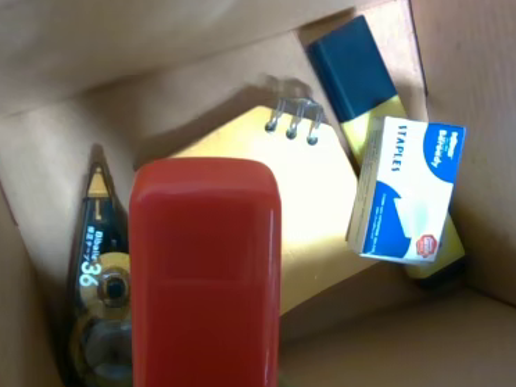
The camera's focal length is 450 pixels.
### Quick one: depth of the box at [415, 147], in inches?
6.4 in

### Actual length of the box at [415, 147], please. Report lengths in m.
0.051 m

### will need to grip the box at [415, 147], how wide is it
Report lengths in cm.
3.3 cm

